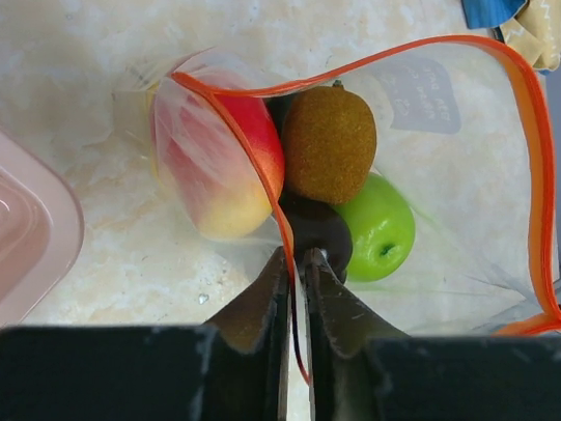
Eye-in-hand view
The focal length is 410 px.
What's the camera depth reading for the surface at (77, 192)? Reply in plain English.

Close to 299 mm.

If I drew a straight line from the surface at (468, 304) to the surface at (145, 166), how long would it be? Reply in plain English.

roughly 437 mm

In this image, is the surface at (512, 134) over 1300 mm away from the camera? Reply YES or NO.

NO.

